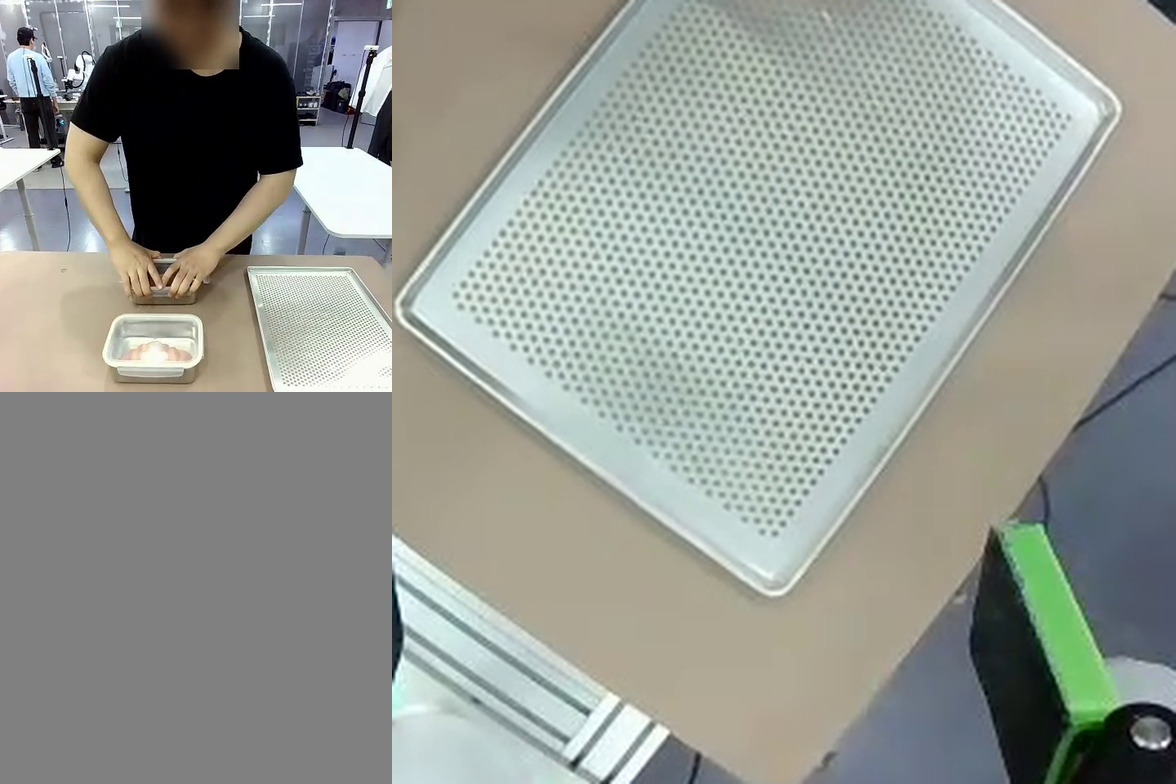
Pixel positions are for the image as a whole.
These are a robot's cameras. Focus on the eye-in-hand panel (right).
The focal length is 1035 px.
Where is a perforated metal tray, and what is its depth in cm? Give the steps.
Location: (764, 219)
Edge pixels: (574, 68), (956, 356)
Span in the image = √((956 - 574)² + (356 - 68)²) = 478 px
Physical span ≈ 30.8 cm
Depth = focal length · physical span / span in the image = 1035 · 30.8 / 478 = 66.7 cm
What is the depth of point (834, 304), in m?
0.651
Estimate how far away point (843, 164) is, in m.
0.658
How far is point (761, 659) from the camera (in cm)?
63.6
